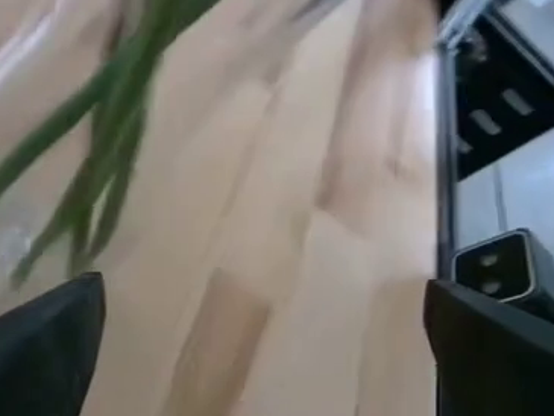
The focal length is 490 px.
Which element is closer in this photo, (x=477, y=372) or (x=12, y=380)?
(x=12, y=380)

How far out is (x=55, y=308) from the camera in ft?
0.263

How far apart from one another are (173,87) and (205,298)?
107 millimetres

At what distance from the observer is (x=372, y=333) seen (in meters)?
0.240

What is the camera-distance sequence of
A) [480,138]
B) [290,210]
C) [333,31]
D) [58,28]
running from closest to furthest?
1. [58,28]
2. [290,210]
3. [333,31]
4. [480,138]

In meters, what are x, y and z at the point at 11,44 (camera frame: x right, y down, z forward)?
(-0.106, -0.065, 0.186)

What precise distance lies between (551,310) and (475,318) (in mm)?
183

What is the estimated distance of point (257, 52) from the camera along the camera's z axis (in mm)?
295

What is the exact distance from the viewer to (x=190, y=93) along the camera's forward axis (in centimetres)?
23.9

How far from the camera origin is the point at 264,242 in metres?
0.223

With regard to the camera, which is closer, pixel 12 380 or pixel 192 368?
pixel 12 380

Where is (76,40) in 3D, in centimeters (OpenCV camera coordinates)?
(-8.8, -7.4, 20.9)

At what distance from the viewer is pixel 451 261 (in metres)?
0.296

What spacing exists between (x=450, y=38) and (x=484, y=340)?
0.487m

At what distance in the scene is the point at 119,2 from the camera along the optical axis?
23.9cm

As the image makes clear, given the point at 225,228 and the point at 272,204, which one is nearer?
the point at 225,228

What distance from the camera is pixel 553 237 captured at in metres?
2.759

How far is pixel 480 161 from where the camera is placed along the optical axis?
2.329 ft

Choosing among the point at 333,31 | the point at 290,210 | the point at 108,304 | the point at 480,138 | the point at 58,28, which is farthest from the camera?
the point at 480,138

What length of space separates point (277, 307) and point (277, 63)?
16.1 centimetres

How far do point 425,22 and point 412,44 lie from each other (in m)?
0.075

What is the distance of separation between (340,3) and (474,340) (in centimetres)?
36.7

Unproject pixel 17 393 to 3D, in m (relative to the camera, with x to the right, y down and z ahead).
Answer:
(-0.036, 0.026, 0.065)
